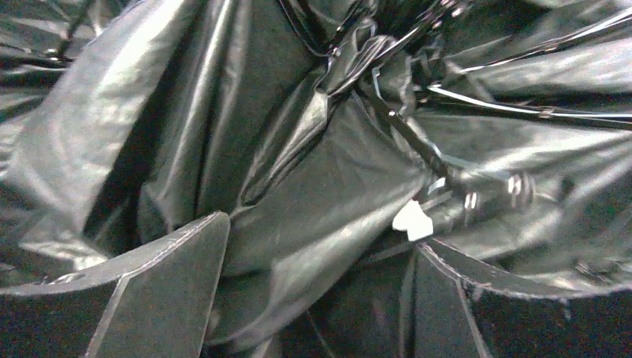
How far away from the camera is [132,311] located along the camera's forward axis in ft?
0.246

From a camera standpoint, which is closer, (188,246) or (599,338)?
(599,338)

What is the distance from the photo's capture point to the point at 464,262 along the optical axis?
8.7 cm

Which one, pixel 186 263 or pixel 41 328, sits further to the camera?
pixel 186 263

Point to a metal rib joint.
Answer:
(477, 197)

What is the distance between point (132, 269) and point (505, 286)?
8.6 centimetres

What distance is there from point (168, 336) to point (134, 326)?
20 millimetres

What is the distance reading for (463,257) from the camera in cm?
9.1

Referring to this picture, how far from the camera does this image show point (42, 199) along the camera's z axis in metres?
0.111

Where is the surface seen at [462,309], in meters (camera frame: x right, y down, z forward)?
(0.032, 0.027, 0.068)

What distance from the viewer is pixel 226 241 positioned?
14.5cm

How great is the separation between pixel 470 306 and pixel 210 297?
0.328 ft

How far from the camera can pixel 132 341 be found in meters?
0.075

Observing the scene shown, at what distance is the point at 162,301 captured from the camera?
8.9 centimetres

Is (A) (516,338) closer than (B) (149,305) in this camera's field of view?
Yes

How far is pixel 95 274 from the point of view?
76mm

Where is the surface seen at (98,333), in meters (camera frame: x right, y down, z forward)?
(-0.043, 0.030, 0.064)

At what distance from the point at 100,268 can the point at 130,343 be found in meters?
0.021
